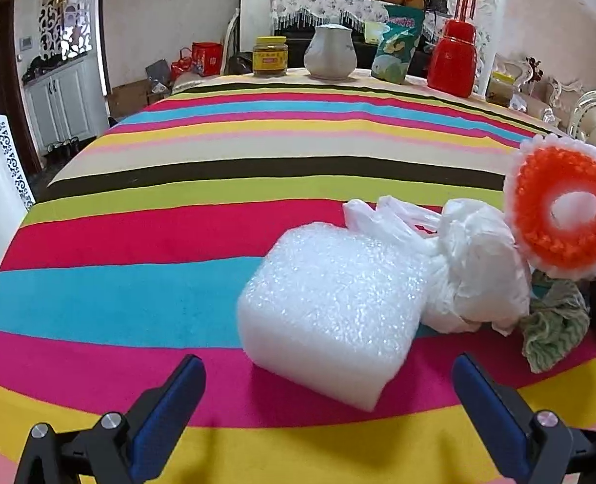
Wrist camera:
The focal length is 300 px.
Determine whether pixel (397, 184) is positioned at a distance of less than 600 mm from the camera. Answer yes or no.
yes
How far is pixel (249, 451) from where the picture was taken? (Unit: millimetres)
104 mm
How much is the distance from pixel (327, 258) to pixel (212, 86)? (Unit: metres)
0.628 m
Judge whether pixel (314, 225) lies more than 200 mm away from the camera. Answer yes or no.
no
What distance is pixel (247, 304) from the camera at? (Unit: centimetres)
10.7 cm
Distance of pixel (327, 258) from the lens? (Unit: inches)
4.8 in
